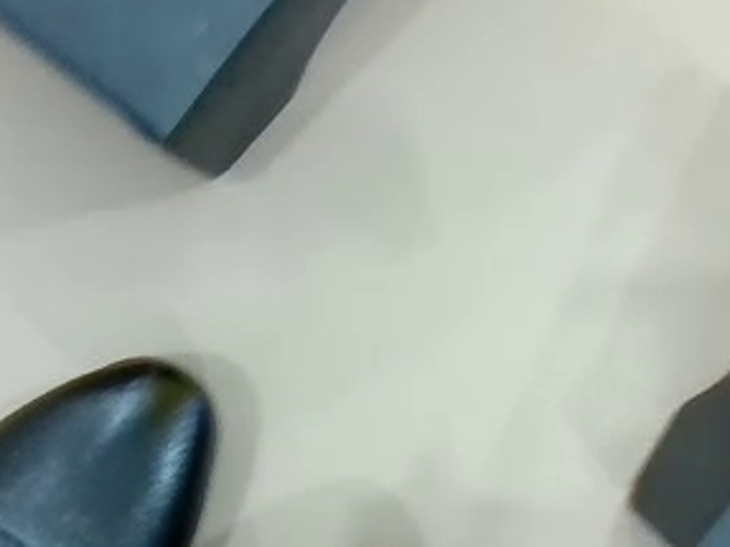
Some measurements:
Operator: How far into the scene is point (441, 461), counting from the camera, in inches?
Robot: 11.2 in.
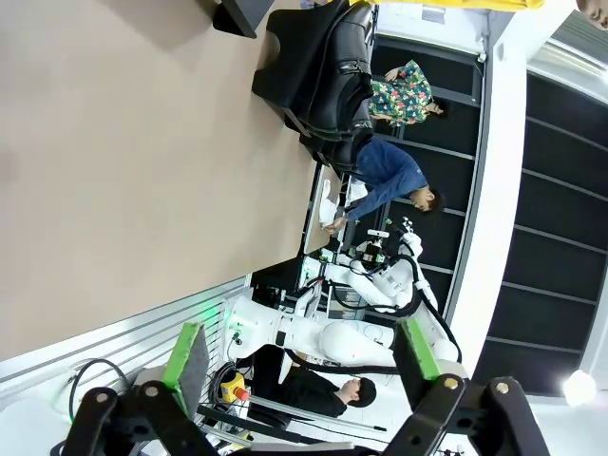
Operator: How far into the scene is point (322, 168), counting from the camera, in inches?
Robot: 80.8 in.
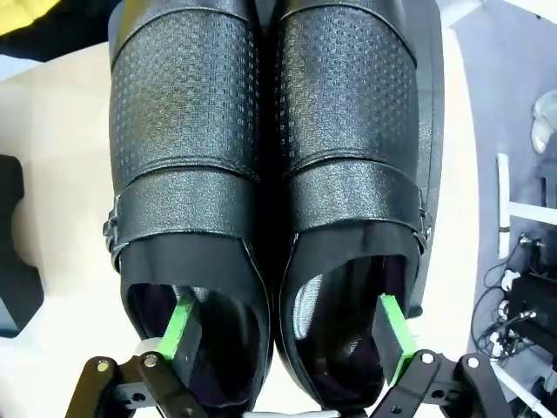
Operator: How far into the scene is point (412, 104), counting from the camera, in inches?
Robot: 5.2 in.
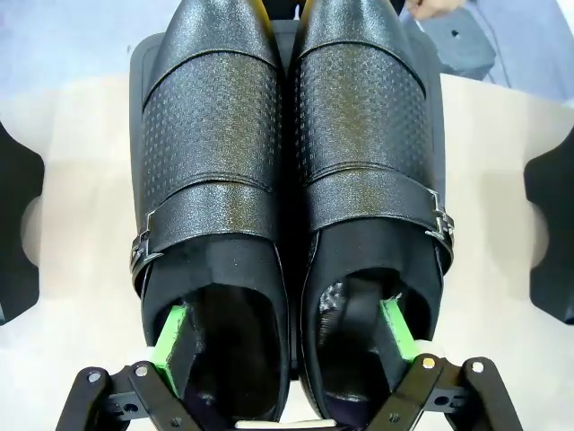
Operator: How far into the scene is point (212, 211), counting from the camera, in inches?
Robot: 4.1 in.
